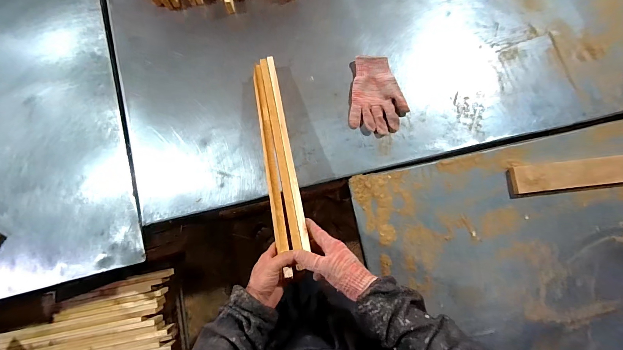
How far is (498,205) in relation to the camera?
0.72m

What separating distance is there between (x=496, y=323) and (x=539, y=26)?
78.9 cm

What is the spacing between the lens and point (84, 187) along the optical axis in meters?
0.69

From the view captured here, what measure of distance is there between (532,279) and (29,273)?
1197mm

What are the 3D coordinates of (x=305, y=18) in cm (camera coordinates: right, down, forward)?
(-1.5, -42.2, 77.6)

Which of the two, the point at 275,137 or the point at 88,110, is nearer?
the point at 275,137

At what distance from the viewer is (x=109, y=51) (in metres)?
0.74

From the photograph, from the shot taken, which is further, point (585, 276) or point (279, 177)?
point (585, 276)

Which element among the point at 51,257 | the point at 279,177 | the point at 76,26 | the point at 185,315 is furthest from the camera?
the point at 185,315

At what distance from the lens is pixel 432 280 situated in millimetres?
698

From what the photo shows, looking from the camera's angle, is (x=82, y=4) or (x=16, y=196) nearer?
(x=16, y=196)

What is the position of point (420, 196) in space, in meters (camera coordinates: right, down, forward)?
(0.270, 0.052, 0.711)

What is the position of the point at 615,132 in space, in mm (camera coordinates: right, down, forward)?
(842, -117, 796)

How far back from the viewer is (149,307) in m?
0.83

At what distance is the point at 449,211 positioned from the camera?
28.20 inches

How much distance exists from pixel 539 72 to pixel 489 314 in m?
0.64

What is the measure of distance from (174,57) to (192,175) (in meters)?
0.32

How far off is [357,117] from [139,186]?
55.8 cm

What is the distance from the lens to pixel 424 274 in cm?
69.6

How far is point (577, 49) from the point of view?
0.77 m

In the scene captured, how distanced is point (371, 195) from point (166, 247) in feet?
3.12

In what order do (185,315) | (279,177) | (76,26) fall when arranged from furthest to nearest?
(185,315) > (76,26) > (279,177)

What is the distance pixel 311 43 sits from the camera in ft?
2.51
